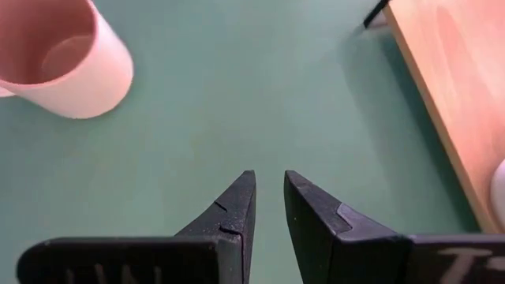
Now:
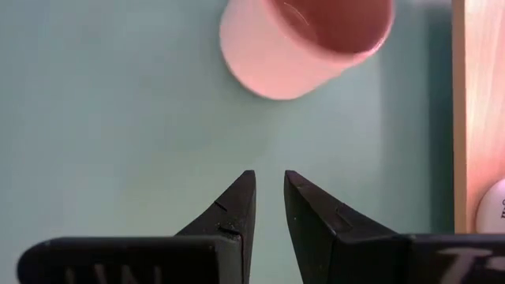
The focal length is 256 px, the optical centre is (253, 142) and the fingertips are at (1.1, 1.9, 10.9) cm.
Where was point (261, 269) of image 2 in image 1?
out of view
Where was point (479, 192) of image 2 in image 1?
[483, 184]
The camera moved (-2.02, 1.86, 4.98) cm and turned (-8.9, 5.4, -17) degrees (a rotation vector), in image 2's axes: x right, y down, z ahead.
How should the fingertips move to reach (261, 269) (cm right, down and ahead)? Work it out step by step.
Match in image 1: out of view, so can't triangulate
Estimated depth: about 24.2 cm
Right of the camera = (x - centre x) * depth / focal length = (261 - 253) * 24.2 / 256 = 0.8 cm
Down from the camera = (y - centre y) * depth / focal length = (269 - 142) * 24.2 / 256 = 12.0 cm
From the fingertips = (right, down, depth) - fingertips = (0.8, 12.0, 24.2) - (1.1, 1.9, 10.9) = (-0.3, 10.1, 13.3) cm
If I closed now, would that point be between the fingertips? no
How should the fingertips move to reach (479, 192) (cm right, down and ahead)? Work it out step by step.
Match in image 1: (483, 184)
Lens distortion: small
Corrected for the turn = (483, 184) rotated by (8.9, -5.4, 17) degrees = (423, 198)
Parallax in x = 423 - 479 = -56 px
Pixels from centre = 423 - 253 = 170 px
Depth = (focal length * move right - pixels from centre * move ahead) / parallax = (256 * (-2.02) - 170 * 4.98) / (-56) = (-517.12 - 846.6) / (-56) = -1363.72 / (-56) = 24.4 cm
Right of the camera: about 21.9 cm
Down from the camera: about 4.8 cm
From the fingertips = (right, down, depth) - fingertips = (21.9, 4.8, 24.4) - (1.1, 1.9, 10.9) = (20.8, 2.9, 13.5) cm
If I closed now, would that point be between the fingertips? no
